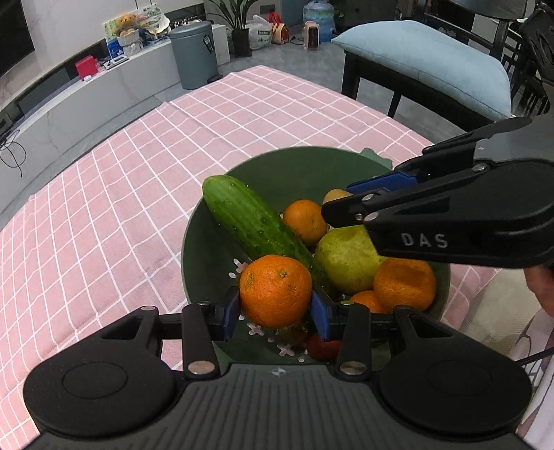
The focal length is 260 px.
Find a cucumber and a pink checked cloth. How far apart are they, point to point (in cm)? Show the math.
Cucumber: at (251, 221), depth ≈ 17.7 cm
Pink checked cloth: at (91, 249), depth ≈ 26.5 cm
Offset in the image plane ≈ 21.9 cm
Depth offset = 26.5 − 17.7 = 8.8 cm
Total distance = √(offset in the image plane² + depth offset²) = √(21.9² + 8.8²) = 23.6 cm
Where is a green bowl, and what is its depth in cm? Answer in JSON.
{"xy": [285, 175], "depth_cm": 23.8}
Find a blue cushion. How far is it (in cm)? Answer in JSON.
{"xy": [408, 47], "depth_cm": 40.6}
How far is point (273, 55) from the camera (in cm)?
161.2
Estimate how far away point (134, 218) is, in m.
0.287
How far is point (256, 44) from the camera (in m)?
1.631
